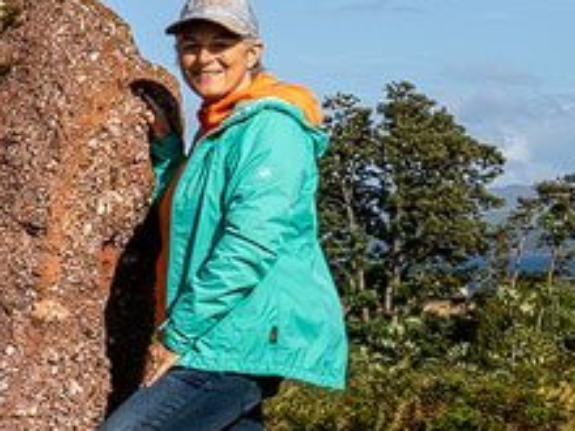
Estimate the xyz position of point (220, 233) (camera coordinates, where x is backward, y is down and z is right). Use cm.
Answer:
(-590, 4, -16)

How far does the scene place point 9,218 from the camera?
260 inches

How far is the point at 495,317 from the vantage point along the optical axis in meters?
24.6

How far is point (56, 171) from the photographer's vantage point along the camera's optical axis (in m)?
6.64

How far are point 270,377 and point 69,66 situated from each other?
1.23 m

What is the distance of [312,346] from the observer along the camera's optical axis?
601 centimetres

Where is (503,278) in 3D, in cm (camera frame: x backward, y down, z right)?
(-2927, 70, 220)

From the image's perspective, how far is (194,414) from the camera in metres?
6.00

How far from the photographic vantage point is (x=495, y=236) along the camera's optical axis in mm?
30461

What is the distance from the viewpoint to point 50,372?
648 centimetres

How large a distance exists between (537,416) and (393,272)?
18.7 meters

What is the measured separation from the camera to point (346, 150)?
94.4 ft

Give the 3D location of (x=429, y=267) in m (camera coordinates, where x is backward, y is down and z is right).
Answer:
(-29.46, 0.59, 1.45)

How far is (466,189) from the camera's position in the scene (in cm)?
3038
